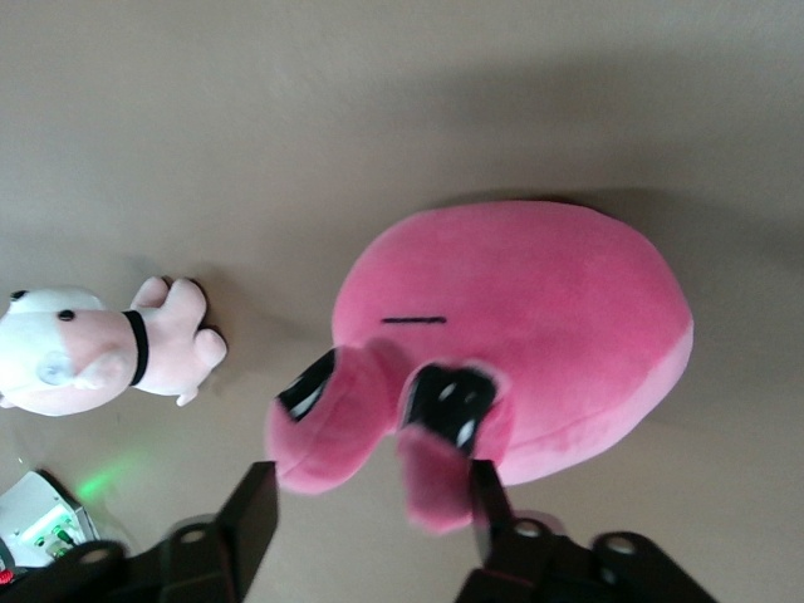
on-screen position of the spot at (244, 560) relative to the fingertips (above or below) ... Below.
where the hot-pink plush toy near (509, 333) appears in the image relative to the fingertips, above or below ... Above.
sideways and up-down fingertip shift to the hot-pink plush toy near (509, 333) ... 2.1 inches right; 1.7 inches up.
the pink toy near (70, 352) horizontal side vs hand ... Left.
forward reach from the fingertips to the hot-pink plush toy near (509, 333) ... 1.5 inches.
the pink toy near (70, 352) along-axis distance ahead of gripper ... 8.9 inches.
